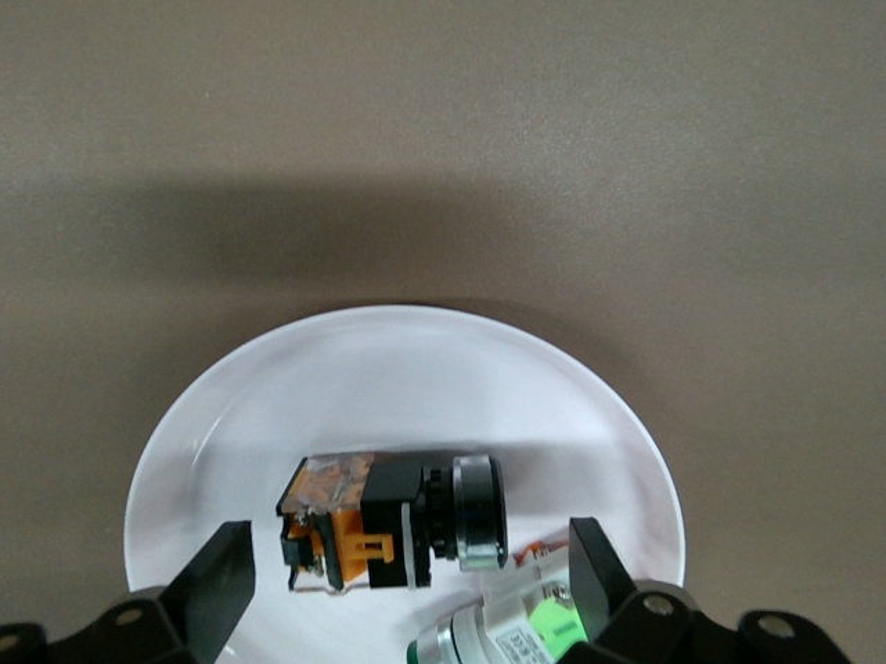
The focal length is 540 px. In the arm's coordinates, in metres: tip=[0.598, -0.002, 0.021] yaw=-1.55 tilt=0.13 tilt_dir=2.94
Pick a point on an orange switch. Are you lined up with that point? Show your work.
Orange switch: at (395, 523)
Spot straight below the gripper: (410, 529)
Error right in the picture ≈ -0.003 m
Error up in the picture ≈ 0.007 m
Picture right, in the arm's axes = (cos(yaw), sin(yaw)) = (cos(-1.55), sin(-1.55)) = (0.021, -1.000)
Picture up, in the arm's axes = (-sin(yaw), cos(yaw)) = (1.000, 0.021)
Move = error right × picture right + error up × picture up = -0.003 × (0.021, -1.000) + 0.007 × (1.000, 0.021) = (0.007, 0.003) m
New position = tip + move = (0.598, -0.002) + (0.007, 0.003) = (0.605, 0.001) m
Distance to move = √(0.007² + 0.003²) = 0.008 m
Lined up (within 0.02 m)? 0.008 < 0.02, so yes
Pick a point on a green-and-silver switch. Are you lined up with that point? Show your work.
Green-and-silver switch: at (505, 628)
Spot straight below the gripper: (410, 529)
Error right in the picture ≈ 0.030 m
Error up in the picture ≈ -0.035 m
Picture right, in the arm's axes = (cos(yaw), sin(yaw)) = (cos(-1.55), sin(-1.55)) = (0.021, -1.000)
Picture up, in the arm's axes = (-sin(yaw), cos(yaw)) = (1.000, 0.021)
Move = error right × picture right + error up × picture up = 0.030 × (0.021, -1.000) + (-0.035) × (1.000, 0.021) = (-0.034, -0.031) m
New position = tip + move = (0.598, -0.002) + (-0.034, -0.031) = (0.564, -0.033) m
Distance to move = √((-0.034)² + (-0.031)²) = 0.046 m
Lined up (within 0.02 m)? 0.046 ≥ 0.02, so no
